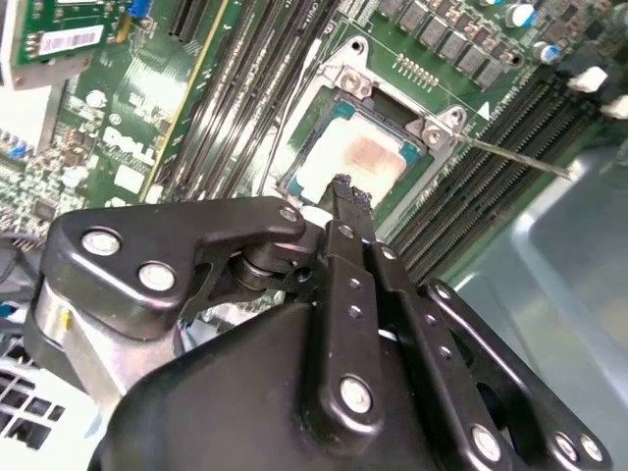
From the camera's point of view, how much farther is the surface at (x=300, y=63) than the surface at (x=442, y=300)?
1. 3 cm 2. 6 cm
Answer: 2.
What is the depth value of the cpu seen at (x=357, y=157)?
1. 37 cm 2. 5 cm 3. 19 cm 4. 9 cm
Answer: 3.
For the surface at (x=510, y=189) and the surface at (x=430, y=291), whose distance to the camera is larger?
1. the surface at (x=510, y=189) 2. the surface at (x=430, y=291)
Answer: 1.
What's the depth to the surface at (x=435, y=454)?
1. 12 cm 2. 7 cm 3. 21 cm
Answer: 2.
How much further from the camera does the surface at (x=79, y=54) appear to be than the surface at (x=78, y=220)?
1. 4 cm 2. 26 cm 3. 7 cm 4. 14 cm
Answer: 3.
Could you tell me how far apart the cpu seen at (x=357, y=157) and the surface at (x=300, y=63) really are?
1. 5 cm 2. 2 cm 3. 3 cm
Answer: 1.
